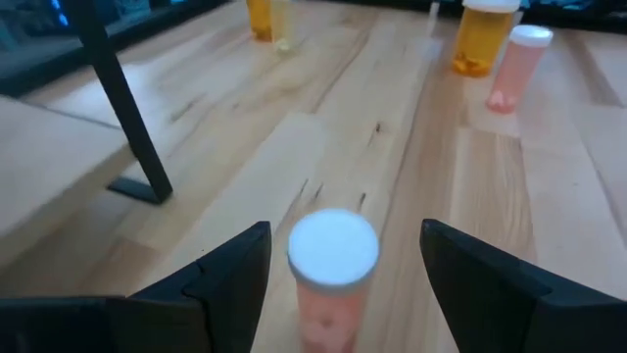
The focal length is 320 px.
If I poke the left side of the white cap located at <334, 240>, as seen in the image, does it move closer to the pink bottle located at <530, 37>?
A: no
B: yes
B
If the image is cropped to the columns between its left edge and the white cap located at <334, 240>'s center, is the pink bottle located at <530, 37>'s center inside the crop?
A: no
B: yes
A
